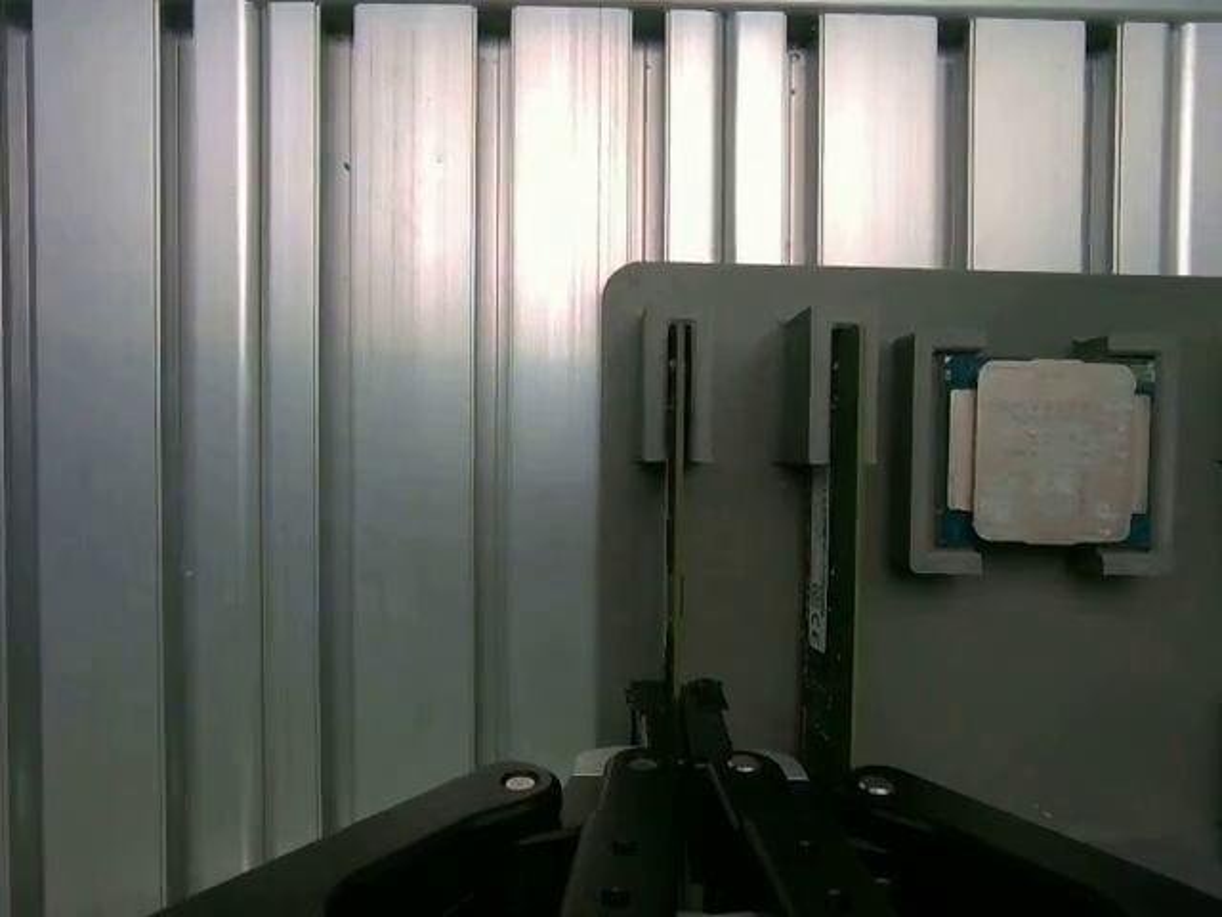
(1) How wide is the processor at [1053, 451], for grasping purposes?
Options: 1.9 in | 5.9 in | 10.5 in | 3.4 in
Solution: 1.9 in
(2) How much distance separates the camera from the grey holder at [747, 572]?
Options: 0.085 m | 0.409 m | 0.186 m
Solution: 0.186 m
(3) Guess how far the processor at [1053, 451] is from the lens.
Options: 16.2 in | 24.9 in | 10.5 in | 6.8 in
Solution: 6.8 in
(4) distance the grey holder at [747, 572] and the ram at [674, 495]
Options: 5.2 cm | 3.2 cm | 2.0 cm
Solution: 3.2 cm
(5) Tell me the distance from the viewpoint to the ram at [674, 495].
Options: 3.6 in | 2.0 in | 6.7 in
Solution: 6.7 in
